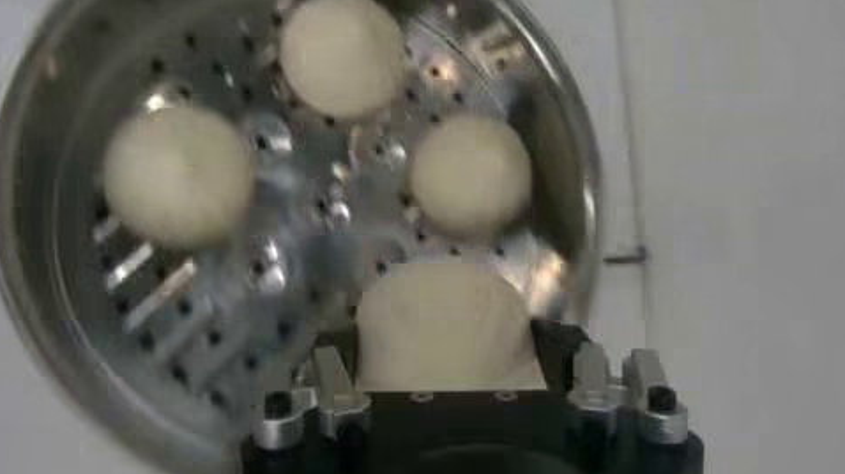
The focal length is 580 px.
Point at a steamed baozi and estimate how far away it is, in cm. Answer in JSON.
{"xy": [345, 52], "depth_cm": 33.6}
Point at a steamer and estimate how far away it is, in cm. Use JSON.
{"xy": [66, 80], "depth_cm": 29.0}
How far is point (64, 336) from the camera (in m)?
0.259
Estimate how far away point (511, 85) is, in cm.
37.0
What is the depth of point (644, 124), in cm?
59.7
